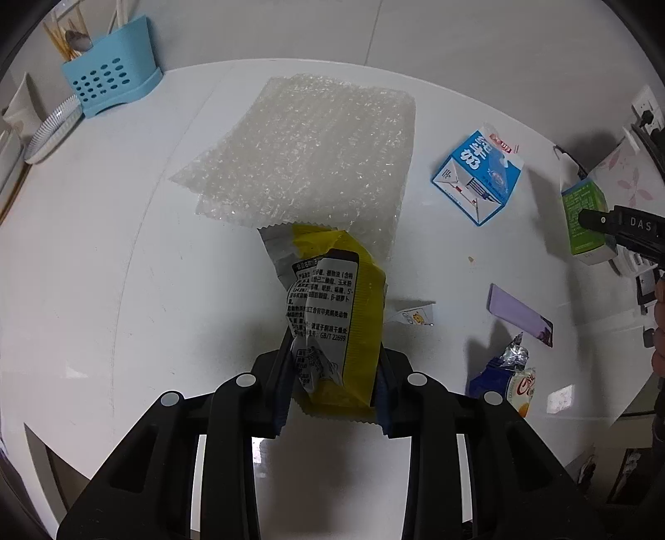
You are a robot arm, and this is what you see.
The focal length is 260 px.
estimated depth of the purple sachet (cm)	18.8
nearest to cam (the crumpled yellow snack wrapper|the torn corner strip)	crumpled yellow snack wrapper
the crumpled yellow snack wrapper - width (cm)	3.5
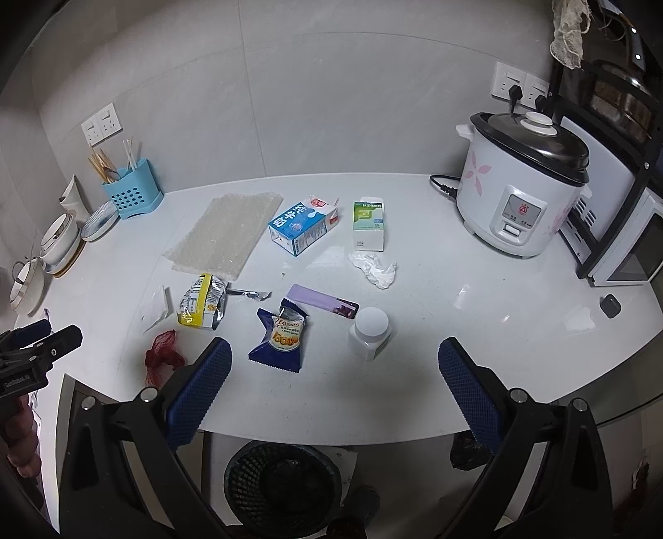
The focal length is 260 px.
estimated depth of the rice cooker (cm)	29.7
